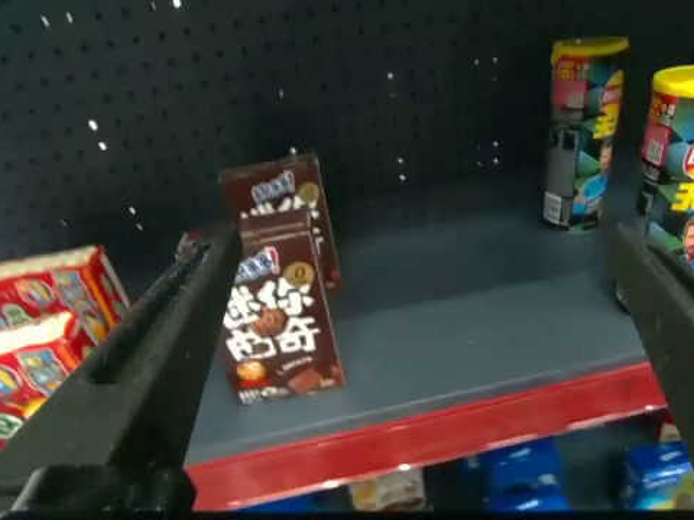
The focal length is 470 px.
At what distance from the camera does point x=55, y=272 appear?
around 42.5 centimeters
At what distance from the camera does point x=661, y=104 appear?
around 31.5 centimeters
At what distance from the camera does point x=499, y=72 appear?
around 57.1 centimeters
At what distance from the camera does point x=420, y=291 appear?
around 47.5 centimeters
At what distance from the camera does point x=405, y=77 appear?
around 56.0 centimeters
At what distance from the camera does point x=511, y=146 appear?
around 60.7 centimeters
